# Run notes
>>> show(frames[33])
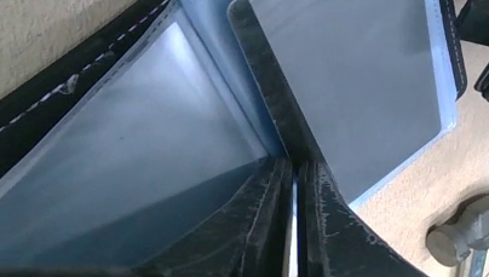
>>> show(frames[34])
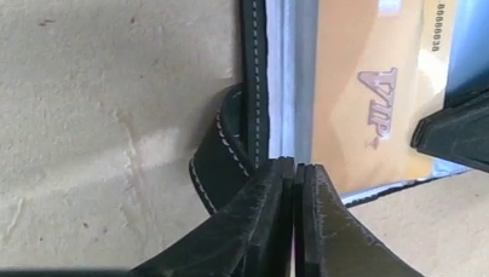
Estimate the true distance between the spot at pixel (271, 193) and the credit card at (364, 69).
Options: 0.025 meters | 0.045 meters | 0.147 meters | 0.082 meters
0.082 meters
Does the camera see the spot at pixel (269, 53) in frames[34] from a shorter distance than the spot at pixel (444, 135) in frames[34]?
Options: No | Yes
Yes
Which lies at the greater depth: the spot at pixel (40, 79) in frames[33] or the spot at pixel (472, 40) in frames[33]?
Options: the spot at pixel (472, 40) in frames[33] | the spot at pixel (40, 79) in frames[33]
the spot at pixel (472, 40) in frames[33]
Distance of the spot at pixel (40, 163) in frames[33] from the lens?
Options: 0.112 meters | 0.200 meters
0.112 meters
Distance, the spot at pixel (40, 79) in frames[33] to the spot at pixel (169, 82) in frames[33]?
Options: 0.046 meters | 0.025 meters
0.025 meters
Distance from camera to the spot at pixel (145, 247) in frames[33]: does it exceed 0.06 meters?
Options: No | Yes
Yes
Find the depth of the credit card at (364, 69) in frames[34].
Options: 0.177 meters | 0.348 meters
0.177 meters
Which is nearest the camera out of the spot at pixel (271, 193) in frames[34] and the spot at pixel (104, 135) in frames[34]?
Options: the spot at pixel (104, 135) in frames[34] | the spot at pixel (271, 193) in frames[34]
the spot at pixel (271, 193) in frames[34]
